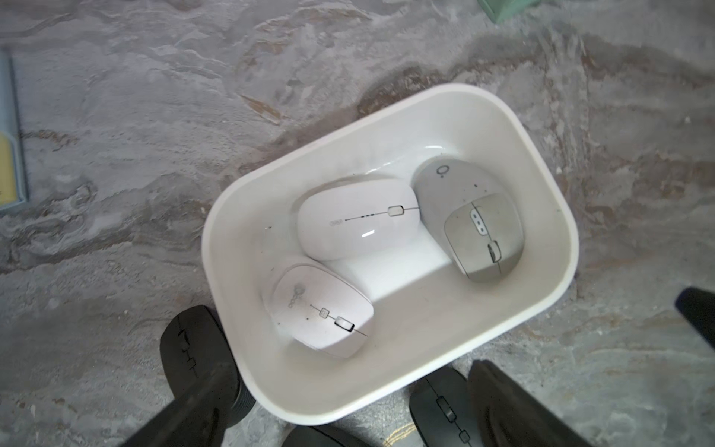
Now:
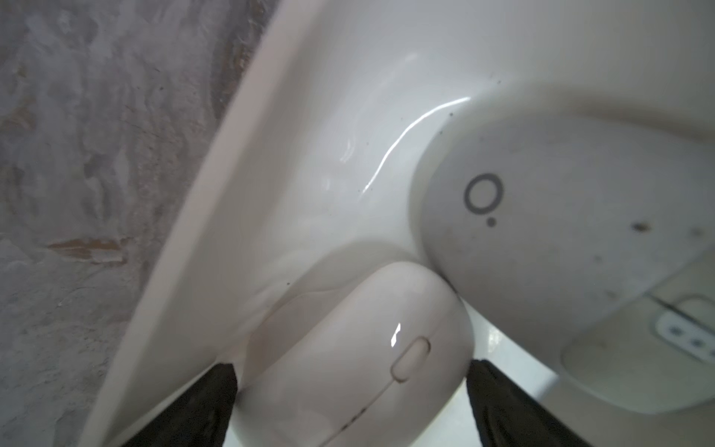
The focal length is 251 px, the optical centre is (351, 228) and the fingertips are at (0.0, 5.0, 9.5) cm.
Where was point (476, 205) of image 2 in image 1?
[439, 172]
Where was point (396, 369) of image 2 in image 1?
[390, 209]
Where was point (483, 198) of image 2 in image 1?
[442, 170]
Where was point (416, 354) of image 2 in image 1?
[398, 210]
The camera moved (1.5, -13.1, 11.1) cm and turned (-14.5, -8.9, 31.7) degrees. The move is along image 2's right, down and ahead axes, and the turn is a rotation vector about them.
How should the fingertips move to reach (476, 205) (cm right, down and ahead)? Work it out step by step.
Same point in image 1: (439, 172)
Lens distortion: small
Corrected for the turn = (439, 172) rotated by (14.5, 8.9, -31.7) degrees = (427, 38)
Parallax in y = 38 − 205 = -167 px
Pixels from centre = 38 − 228 = -190 px
Depth = (focal length × move down − pixels from centre × move ahead) ÷ parallax = (251 × (-13.1) − (-190) × 11.1) ÷ (-167) = (-3288.1 − (-2109)) ÷ (-167) = -1179.1 ÷ (-167) = 7.1 cm
Right of the camera = (x − centre x) × depth ÷ focal length = (476 − 351) × 7.1 ÷ 251 = 3.5 cm
Down from the camera = (y − centre y) × depth ÷ focal length = (205 − 228) × 7.1 ÷ 251 = -0.7 cm
Offset = (right, down, depth) − fingertips = (3.5, -0.7, 7.1) − (0.0, 5.0, 9.5) = (3.5, -5.7, -2.4) cm
Between the fingers? no
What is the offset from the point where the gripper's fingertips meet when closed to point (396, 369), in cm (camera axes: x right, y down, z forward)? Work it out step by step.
Same point in image 1: (390, 209)
Lens distortion: small
Corrected for the turn = (390, 209) rotated by (14.5, 8.9, -31.7) degrees = (397, 113)
Parallax in y = 113 − 369 = -256 px
Pixels from centre = 113 − 228 = -115 px
Depth = (focal length × move down − pixels from centre × move ahead) ÷ parallax = (251 × (-13.1) − (-115) × 11.1) ÷ (-256) = (-3288.1 − (-1276.5)) ÷ (-256) = -2011.6 ÷ (-256) = 7.9 cm
Right of the camera ≈ 1.4 cm
Down from the camera ≈ 4.1 cm
Offset = (right, down, depth) − fingertips = (1.4, 4.1, 7.9) − (0.0, 5.0, 9.5) = (1.4, -0.9, -1.6) cm
Between the fingers? maybe
